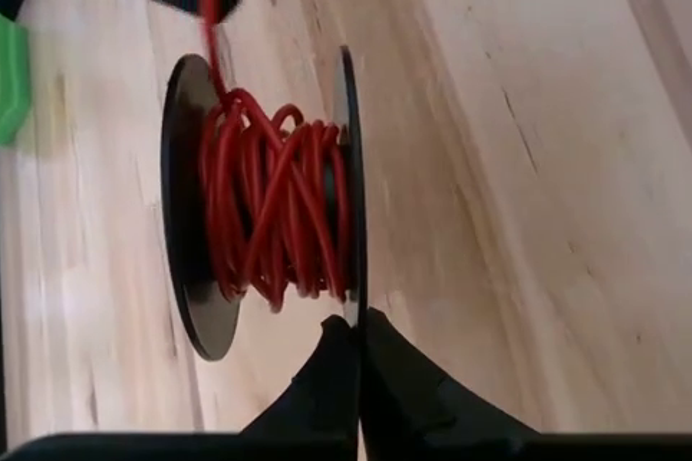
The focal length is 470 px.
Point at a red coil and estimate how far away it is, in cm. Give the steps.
Pixel: (274, 250)
Edges: (199, 160), (336, 145)
Apparent size = sqrt((336 - 199)^2 + (160 - 145)^2) = 138 px
Real size: about 3.2 cm
Distance = focal length * real size / apparent size = 470 * 3.2 / 138 = 10.9 cm
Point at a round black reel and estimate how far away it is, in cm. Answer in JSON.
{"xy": [207, 310], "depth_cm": 11.1}
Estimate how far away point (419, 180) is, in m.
0.16
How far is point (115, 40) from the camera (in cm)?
33.9
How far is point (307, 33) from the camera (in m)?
0.20
